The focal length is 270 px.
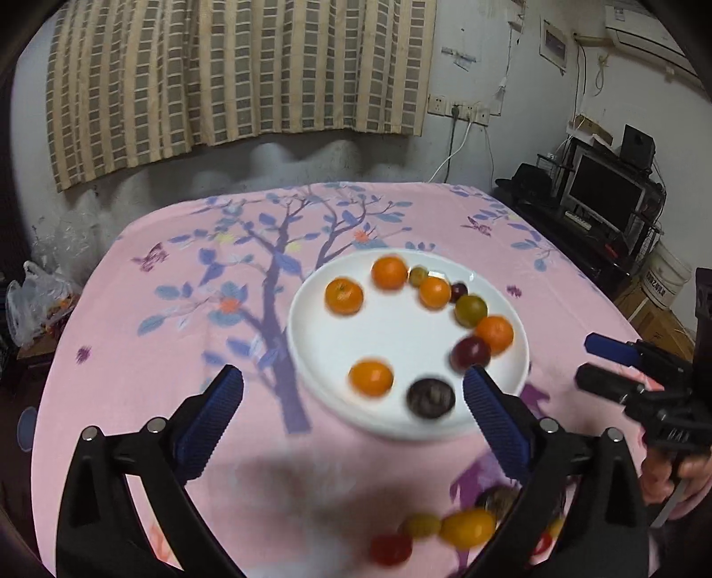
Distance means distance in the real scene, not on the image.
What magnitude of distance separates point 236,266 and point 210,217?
17.5 cm

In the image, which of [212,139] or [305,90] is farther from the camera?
[305,90]

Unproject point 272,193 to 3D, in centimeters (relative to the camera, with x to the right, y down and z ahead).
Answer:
(-17.0, -21.1, 53.8)

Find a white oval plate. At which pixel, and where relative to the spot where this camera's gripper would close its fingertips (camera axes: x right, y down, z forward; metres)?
(312, 356), offset (-0.037, 0.024, 0.117)

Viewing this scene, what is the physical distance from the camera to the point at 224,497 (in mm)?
152

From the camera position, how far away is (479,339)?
0.783 ft

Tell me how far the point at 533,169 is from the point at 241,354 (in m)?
1.318

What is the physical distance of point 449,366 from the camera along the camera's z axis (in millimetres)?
261

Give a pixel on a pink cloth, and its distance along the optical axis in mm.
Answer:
(178, 311), 288 mm

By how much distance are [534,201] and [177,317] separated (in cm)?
128.9

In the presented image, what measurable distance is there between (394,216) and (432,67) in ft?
2.712

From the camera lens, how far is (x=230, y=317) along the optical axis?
0.968 feet

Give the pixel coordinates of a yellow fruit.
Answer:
[467,528]

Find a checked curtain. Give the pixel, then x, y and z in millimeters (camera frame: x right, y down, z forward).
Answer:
(223, 76), at (-364, -610, 525)

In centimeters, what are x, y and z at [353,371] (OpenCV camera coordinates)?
(0.1, 6.5, 22.1)

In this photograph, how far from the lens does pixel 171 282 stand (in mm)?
324

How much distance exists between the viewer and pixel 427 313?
319mm

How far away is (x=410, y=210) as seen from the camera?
1.752 feet

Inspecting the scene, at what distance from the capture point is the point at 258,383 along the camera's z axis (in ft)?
0.791

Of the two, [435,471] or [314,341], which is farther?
[314,341]

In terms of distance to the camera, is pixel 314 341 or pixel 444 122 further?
pixel 444 122
